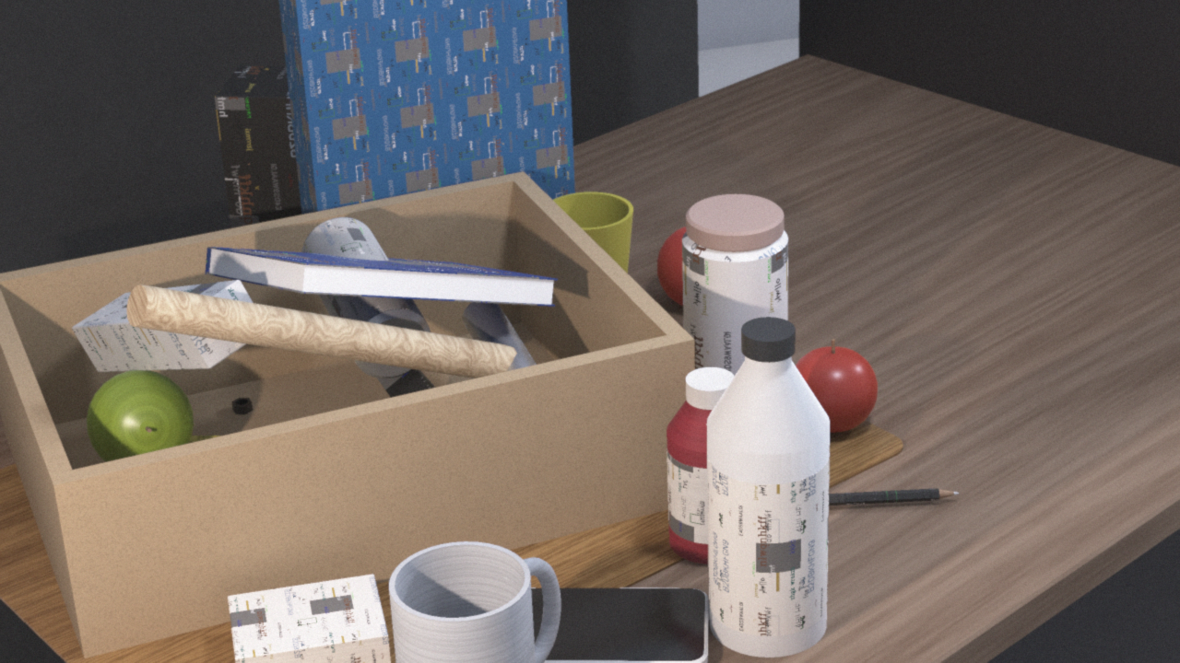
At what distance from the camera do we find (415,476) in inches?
51.91

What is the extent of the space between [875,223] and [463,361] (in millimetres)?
520

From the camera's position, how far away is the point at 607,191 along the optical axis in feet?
6.13

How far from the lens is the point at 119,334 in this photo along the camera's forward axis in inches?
54.81

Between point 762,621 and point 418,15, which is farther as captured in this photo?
point 418,15

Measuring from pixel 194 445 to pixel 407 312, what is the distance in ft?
0.64

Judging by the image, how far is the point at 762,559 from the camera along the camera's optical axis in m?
1.23

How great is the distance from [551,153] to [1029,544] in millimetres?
481

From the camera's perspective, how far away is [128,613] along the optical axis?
1281 mm

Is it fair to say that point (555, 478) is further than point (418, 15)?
No

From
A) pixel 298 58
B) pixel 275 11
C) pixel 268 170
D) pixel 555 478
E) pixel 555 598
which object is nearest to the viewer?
pixel 555 598

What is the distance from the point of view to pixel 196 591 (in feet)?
4.24

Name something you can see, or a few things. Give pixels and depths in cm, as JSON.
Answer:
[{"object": "book", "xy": [378, 277], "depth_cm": 135.1}, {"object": "nut", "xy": [241, 405], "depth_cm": 153.0}]

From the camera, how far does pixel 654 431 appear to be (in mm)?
1374

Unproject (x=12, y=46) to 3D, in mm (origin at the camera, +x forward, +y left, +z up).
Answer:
(1730, 462, 228)

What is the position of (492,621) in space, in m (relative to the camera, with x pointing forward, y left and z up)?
(1.124, 0.050, -0.151)

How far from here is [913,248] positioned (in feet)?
5.73

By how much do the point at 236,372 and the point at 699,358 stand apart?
1.107ft
